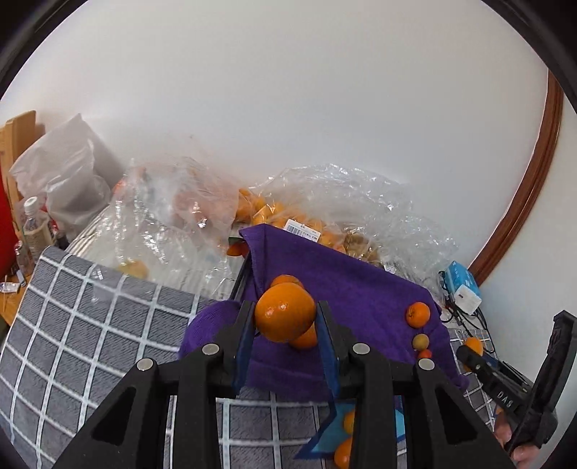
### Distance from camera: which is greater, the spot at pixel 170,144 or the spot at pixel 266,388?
the spot at pixel 170,144

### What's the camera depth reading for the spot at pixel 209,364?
approx. 6.9 cm

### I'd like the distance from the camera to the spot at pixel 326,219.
approx. 38.4 cm

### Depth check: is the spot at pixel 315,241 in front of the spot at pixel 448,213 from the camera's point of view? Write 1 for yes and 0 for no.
1

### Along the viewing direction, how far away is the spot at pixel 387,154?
approx. 37.5 cm

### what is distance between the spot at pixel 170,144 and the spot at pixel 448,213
approx. 65.2 cm

